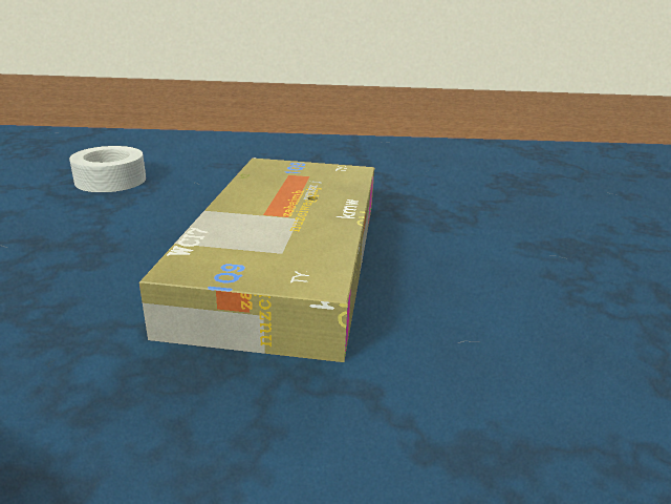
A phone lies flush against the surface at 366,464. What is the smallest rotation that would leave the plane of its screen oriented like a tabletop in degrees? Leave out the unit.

0

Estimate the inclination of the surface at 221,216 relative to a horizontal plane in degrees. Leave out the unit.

0

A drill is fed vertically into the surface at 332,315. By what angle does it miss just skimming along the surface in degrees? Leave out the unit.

0

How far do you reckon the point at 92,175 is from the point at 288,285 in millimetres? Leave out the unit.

224

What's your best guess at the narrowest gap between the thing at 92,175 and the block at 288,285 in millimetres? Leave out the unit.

87

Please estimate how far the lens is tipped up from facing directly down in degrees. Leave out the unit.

63

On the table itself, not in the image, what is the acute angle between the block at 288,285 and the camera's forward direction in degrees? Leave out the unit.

6

